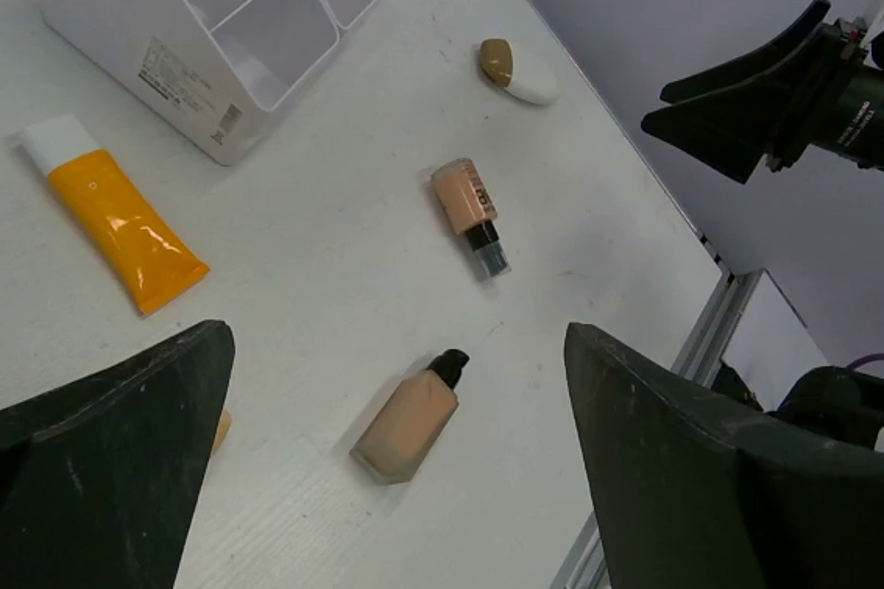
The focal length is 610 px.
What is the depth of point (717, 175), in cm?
73.2
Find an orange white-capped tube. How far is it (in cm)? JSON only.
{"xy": [114, 212], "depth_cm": 33.0}
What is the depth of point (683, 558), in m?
0.084
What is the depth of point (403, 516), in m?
0.379
